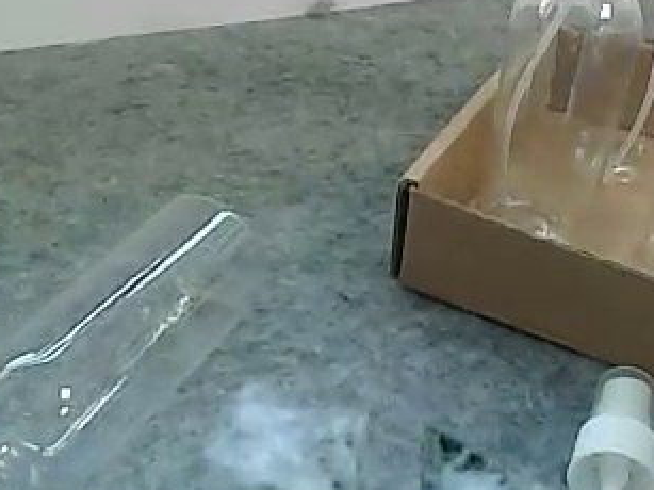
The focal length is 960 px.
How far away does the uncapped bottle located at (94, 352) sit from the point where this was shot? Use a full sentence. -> Along the camera's viewing axis, the uncapped bottle located at (94, 352) is 11.6 inches out.
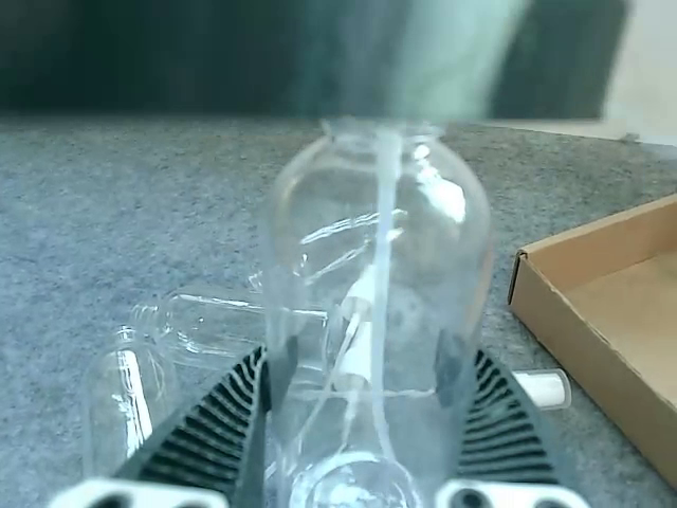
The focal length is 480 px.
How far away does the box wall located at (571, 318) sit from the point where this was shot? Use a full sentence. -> Along the camera's viewing axis, the box wall located at (571, 318) is 8.7 inches out.
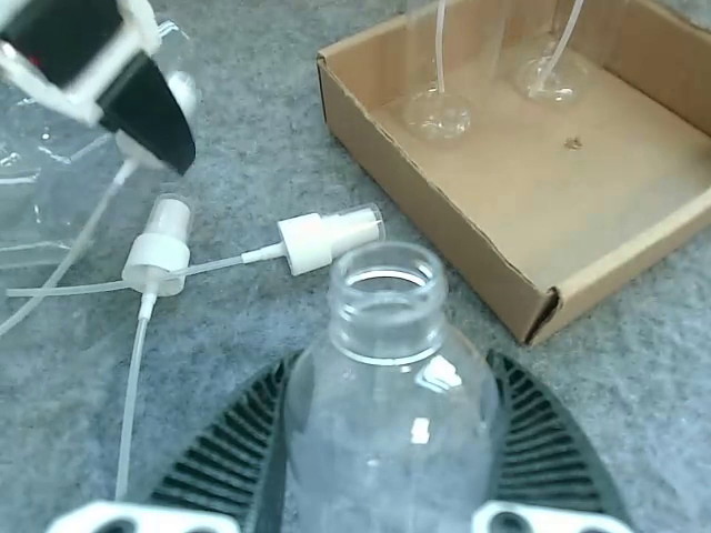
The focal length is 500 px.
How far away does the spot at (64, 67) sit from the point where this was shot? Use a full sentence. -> Along the camera's viewing axis, the spot at (64, 67) is 5.6 inches out.
